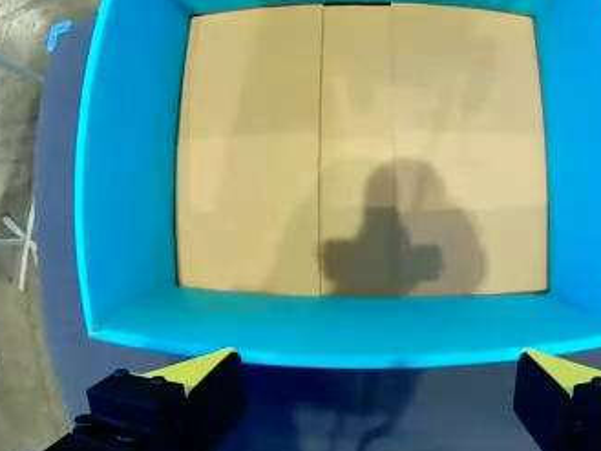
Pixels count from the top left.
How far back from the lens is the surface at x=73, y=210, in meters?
0.407 m
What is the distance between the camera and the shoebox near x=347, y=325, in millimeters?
259 mm
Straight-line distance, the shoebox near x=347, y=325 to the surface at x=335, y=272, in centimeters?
8.8 cm
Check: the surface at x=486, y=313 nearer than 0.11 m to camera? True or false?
False
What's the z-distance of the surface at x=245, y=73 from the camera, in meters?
0.351 m
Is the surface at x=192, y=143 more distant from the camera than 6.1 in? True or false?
True
